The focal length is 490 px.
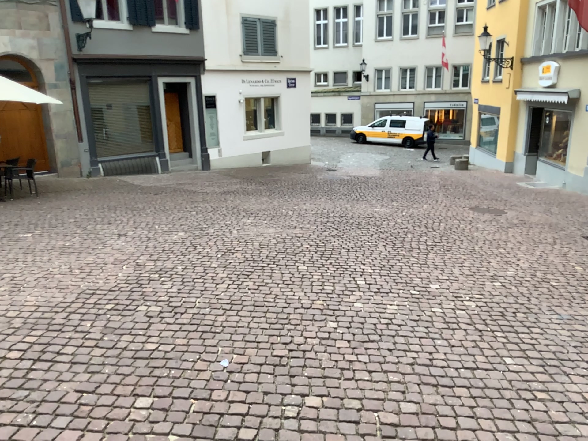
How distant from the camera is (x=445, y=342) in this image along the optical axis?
11.9 feet

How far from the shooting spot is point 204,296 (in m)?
4.38

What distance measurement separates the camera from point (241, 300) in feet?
14.1

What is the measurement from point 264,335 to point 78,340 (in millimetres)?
1297

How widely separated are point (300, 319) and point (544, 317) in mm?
2194

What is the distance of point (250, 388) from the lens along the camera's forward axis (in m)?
2.85

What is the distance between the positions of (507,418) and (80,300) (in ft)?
10.9

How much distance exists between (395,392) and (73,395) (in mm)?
1832

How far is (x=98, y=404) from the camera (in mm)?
2613

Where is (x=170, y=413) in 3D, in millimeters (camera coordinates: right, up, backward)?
(-628, -1016, -2561)

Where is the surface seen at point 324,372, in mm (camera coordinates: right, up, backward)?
(221, -961, -3086)

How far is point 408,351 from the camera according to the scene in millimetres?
3441

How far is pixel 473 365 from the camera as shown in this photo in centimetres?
326

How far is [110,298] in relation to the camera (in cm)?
420

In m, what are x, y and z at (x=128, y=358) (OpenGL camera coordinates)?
(-1.04, -0.89, -3.14)

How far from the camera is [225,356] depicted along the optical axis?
324 cm
